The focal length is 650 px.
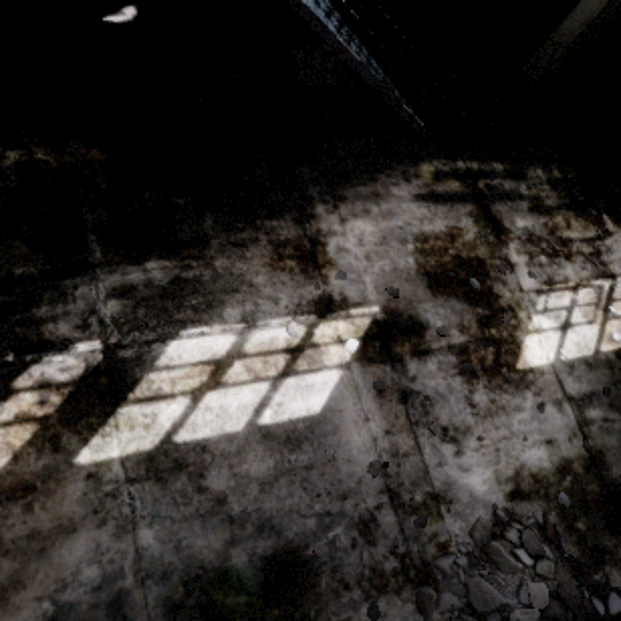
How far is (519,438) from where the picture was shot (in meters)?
8.47

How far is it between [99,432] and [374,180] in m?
5.21

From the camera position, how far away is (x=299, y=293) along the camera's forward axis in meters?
8.22

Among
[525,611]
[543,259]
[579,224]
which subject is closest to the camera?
[525,611]

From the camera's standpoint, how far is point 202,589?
642cm

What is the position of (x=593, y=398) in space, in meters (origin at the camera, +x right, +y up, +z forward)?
(4.24, -1.30, 9.28)

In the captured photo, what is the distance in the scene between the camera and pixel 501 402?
8628 mm

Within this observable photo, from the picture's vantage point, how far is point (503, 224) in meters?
10.2

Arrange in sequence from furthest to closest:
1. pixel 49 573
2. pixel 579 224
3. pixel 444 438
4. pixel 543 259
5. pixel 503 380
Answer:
pixel 579 224
pixel 543 259
pixel 503 380
pixel 444 438
pixel 49 573

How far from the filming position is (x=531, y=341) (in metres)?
9.32

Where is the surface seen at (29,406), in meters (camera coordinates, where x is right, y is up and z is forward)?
(-2.62, -0.89, 6.58)

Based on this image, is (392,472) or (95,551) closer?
(95,551)

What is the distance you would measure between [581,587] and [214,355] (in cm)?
514

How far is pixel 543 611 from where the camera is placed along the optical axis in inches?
277

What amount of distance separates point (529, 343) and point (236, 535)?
197 inches

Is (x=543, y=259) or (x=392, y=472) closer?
(x=392, y=472)

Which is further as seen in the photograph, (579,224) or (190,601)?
(579,224)

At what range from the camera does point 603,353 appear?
977cm

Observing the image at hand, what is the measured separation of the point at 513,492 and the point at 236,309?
4.14 m

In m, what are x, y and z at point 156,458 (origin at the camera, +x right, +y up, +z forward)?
(-1.49, -1.45, 6.78)

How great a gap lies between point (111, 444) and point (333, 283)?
10.8 ft

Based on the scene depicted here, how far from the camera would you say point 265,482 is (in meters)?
7.05

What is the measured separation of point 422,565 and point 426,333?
9.49ft
